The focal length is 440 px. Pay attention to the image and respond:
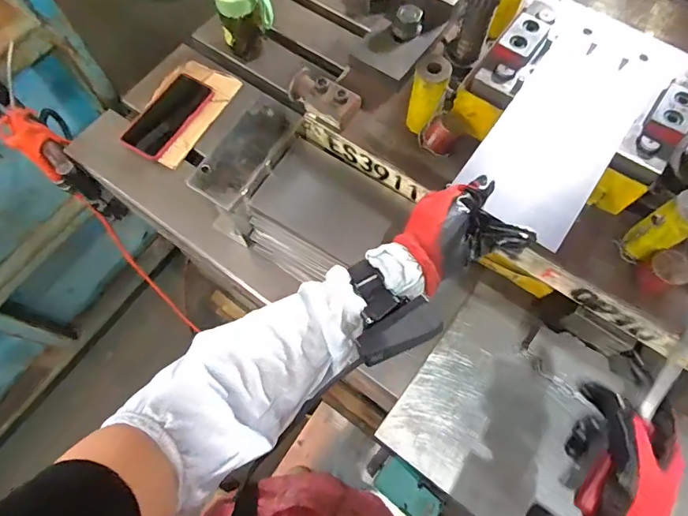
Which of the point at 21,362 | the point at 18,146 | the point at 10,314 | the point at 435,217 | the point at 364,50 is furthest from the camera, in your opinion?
the point at 21,362

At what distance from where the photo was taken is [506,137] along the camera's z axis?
47.4cm

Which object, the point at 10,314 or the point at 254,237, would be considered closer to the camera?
the point at 254,237

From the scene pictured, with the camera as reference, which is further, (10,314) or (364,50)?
(10,314)

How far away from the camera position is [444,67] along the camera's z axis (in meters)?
0.498

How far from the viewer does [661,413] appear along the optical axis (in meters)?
0.376

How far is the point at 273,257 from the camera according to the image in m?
0.661

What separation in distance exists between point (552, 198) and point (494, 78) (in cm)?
15.7

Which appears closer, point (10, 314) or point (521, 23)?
point (521, 23)

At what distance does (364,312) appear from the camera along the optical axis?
36.8 centimetres

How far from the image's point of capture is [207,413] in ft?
1.023

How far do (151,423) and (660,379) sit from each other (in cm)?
40.1

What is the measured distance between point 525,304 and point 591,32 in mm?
358

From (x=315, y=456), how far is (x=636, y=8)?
150.0 centimetres

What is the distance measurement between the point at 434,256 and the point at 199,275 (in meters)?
1.544

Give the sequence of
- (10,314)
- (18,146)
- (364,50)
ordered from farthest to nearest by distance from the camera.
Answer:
(10,314)
(18,146)
(364,50)

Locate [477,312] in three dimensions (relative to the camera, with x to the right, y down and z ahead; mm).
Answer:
(191, 77, 631)

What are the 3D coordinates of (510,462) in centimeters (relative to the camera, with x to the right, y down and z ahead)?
(21.6, 26.7, 57.6)

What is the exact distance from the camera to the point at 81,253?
1298mm

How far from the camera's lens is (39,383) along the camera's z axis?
149.2 centimetres

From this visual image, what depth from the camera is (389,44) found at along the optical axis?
610mm

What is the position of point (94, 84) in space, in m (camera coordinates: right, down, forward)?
(-0.568, -0.394, 1.006)

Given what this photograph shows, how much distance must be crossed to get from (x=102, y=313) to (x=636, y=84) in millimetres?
1581
